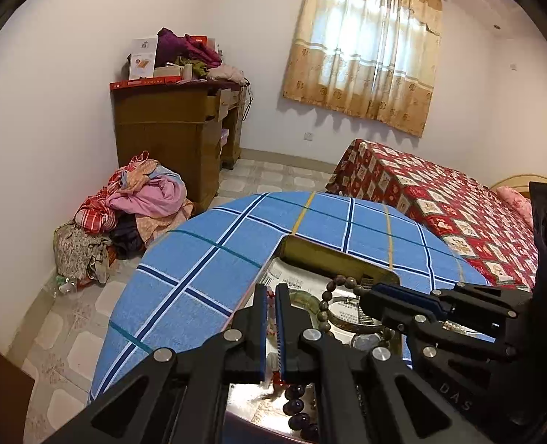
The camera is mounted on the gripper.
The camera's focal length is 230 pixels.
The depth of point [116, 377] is 116 mm.
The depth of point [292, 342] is 75 mm.
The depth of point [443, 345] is 73 mm.
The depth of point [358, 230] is 356 mm.
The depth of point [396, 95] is 1681 mm.
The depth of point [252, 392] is 142 mm.
